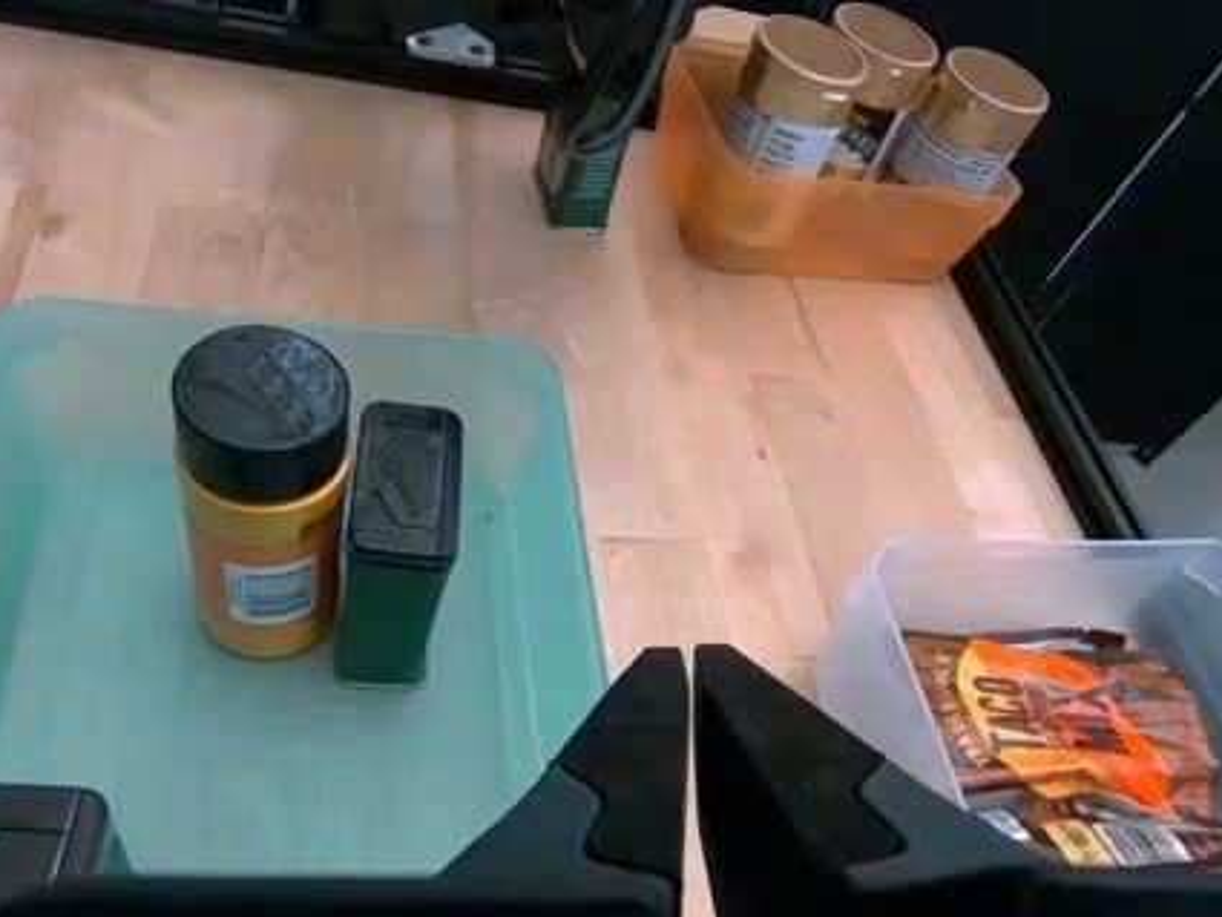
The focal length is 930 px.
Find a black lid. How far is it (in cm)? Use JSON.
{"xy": [257, 378], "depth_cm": 24.3}
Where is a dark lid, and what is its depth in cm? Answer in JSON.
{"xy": [409, 441], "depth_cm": 27.9}
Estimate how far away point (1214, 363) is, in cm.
169.6
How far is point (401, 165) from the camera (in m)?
0.49
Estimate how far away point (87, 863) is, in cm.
19.5
